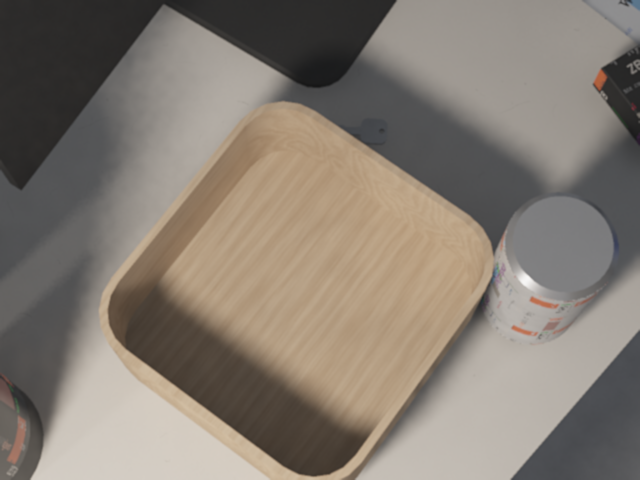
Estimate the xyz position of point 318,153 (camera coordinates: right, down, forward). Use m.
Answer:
(-0.001, -0.059, 0.833)

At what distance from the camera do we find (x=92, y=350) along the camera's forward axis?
2.669 ft

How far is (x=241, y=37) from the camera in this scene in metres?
0.872

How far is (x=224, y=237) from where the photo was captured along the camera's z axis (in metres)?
0.834

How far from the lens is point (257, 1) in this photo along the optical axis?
880mm

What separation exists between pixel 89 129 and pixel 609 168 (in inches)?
14.30

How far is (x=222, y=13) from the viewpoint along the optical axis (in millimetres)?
877

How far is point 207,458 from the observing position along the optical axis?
2.599ft

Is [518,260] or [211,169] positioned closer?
[518,260]

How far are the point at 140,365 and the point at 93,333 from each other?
0.309 ft

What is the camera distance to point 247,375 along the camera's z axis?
2.643 feet

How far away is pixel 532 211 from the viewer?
2.344 feet

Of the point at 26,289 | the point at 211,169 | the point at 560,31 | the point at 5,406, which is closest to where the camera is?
the point at 5,406

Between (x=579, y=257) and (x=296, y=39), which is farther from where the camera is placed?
(x=296, y=39)

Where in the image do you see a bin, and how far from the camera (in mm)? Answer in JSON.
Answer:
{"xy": [297, 295], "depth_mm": 822}

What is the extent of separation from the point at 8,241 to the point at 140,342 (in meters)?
0.117

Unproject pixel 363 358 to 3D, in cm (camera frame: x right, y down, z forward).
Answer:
(2.9, 7.8, 80.9)

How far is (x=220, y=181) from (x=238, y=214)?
1.53 inches
